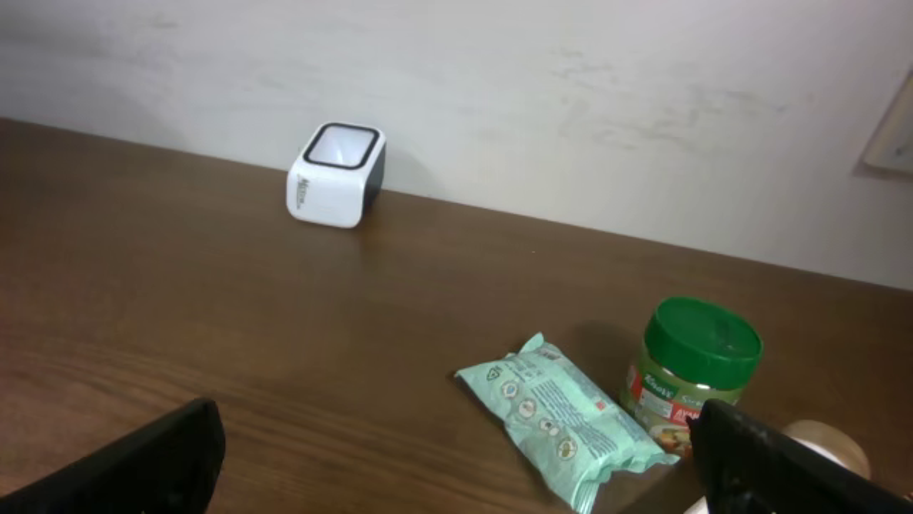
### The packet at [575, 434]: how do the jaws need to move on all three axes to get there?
Right 7.0 centimeters; down 13.1 centimeters; forward 12.6 centimeters.

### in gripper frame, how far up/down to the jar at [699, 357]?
Down 9.5 centimeters.

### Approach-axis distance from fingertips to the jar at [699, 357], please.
15.0 centimeters.

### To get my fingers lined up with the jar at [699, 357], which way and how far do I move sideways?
Right 14.4 centimeters.

